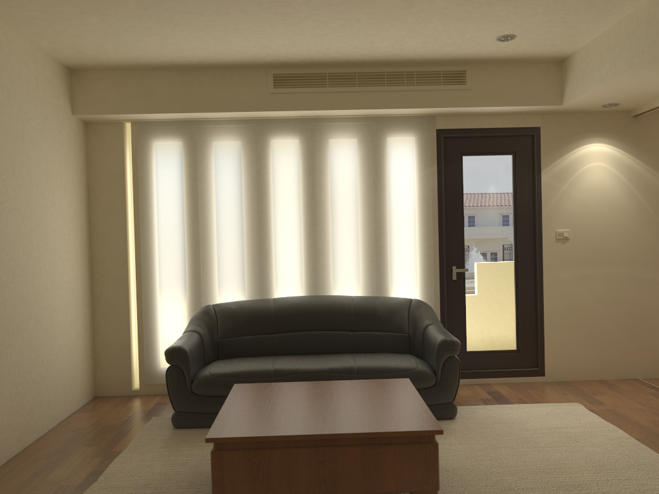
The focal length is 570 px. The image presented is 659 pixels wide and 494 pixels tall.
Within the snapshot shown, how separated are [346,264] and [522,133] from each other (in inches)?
83.2

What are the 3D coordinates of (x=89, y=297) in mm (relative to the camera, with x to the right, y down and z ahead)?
(-2251, 474, 5359)

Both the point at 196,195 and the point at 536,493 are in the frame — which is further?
the point at 196,195

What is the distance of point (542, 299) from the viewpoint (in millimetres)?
5527

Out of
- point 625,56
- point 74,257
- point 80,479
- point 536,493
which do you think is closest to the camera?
point 536,493

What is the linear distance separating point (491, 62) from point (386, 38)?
48.3 inches

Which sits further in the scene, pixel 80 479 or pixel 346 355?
pixel 346 355

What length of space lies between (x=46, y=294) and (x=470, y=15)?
3828 mm

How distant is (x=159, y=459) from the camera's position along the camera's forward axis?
3.82 m

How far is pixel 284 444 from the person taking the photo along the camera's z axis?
287 centimetres

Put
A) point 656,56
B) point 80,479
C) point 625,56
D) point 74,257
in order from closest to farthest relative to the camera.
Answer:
point 80,479 → point 656,56 → point 625,56 → point 74,257

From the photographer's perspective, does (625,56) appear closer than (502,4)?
No

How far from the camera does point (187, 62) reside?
4.94 m

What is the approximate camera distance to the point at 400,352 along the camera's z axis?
503cm

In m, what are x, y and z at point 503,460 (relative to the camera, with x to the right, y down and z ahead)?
(1.11, 1.37, 3.65)

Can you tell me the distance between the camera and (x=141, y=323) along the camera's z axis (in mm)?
5426

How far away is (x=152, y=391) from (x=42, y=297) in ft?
4.94

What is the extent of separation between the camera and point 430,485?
2.88 m

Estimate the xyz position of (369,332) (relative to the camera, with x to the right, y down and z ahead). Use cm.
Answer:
(35, 76, 503)

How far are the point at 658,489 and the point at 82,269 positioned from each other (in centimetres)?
470

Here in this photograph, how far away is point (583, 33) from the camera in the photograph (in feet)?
14.6

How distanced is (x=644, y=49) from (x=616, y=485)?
9.31 ft

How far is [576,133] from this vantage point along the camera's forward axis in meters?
5.51
